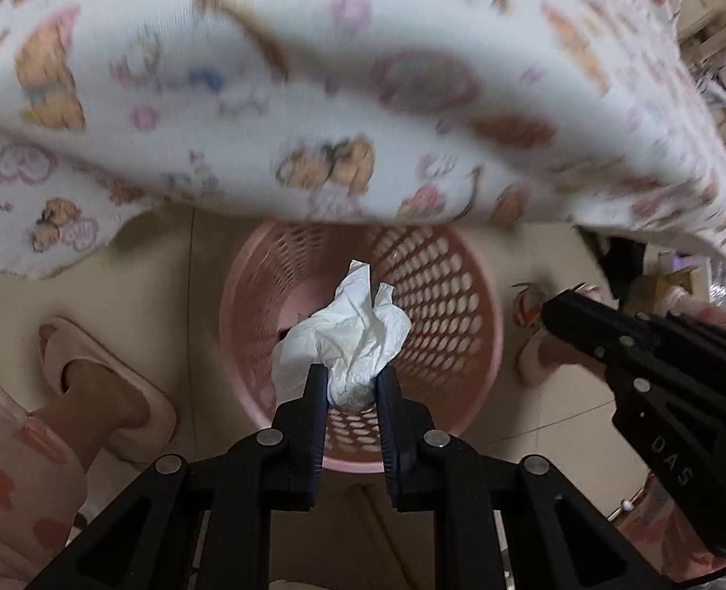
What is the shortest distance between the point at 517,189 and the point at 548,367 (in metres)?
0.465

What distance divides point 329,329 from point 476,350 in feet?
0.707

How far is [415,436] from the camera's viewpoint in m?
0.082

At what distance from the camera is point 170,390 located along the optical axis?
1.312ft

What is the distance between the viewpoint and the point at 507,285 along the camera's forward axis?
0.540m

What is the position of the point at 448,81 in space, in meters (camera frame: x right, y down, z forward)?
(0.024, -0.058, 0.075)

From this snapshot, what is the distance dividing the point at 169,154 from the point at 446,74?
88 millimetres

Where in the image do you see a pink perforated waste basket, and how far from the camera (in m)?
[457, 323], 0.335 m

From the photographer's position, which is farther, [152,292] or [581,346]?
[152,292]

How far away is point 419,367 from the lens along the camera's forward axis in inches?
15.40

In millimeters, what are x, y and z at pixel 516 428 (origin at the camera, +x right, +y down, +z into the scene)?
(277, 239, 514)

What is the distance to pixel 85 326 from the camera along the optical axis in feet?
1.221

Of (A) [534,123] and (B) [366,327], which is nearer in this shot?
(A) [534,123]

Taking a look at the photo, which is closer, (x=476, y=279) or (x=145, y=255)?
(x=476, y=279)

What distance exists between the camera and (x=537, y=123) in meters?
0.089

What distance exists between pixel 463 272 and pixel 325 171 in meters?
0.222

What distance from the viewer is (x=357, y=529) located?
1.408 feet

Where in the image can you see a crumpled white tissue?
[355,331]

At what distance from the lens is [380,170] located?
122mm
